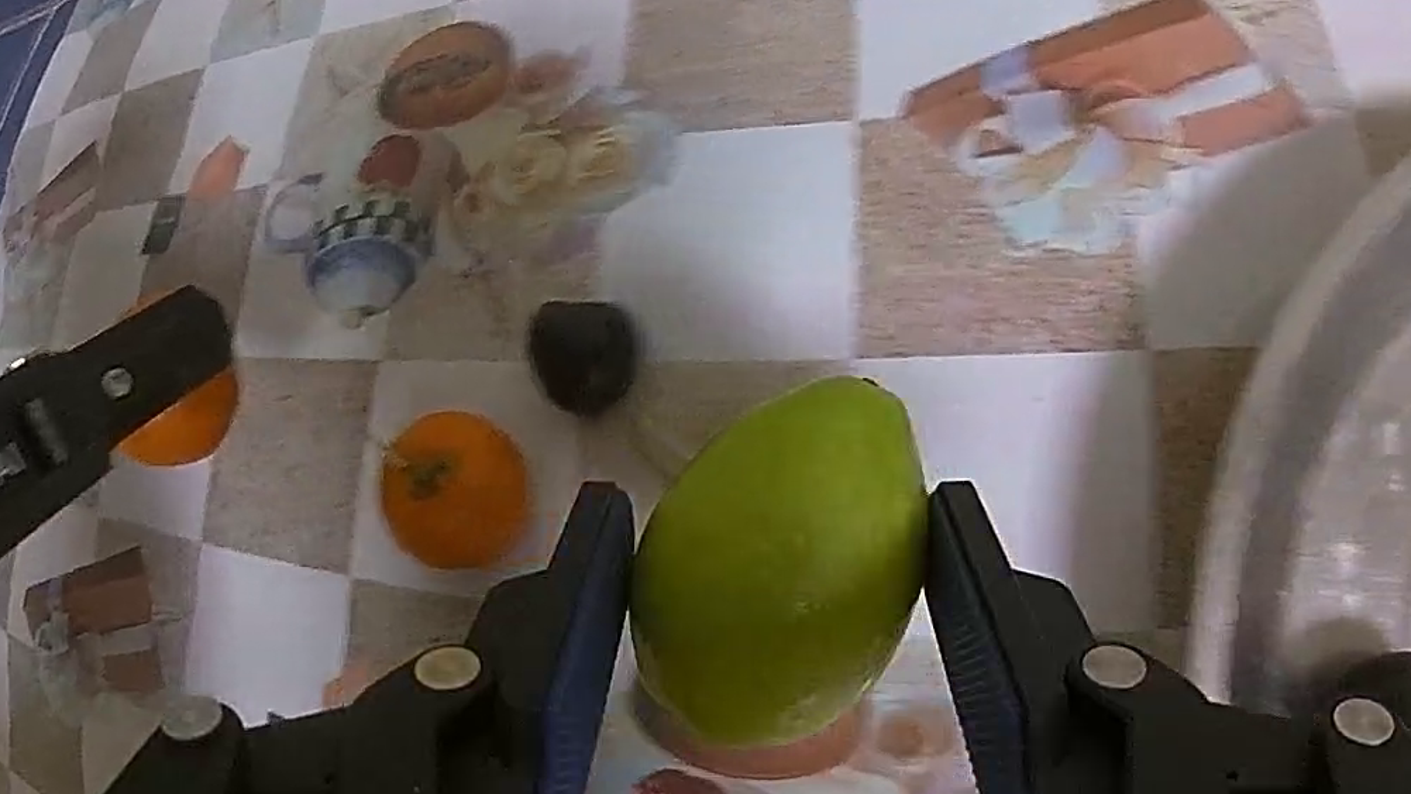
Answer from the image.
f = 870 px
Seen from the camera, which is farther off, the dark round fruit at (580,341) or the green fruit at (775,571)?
The dark round fruit
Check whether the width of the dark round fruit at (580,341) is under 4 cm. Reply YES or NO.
YES
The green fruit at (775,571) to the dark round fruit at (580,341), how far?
10.0 cm
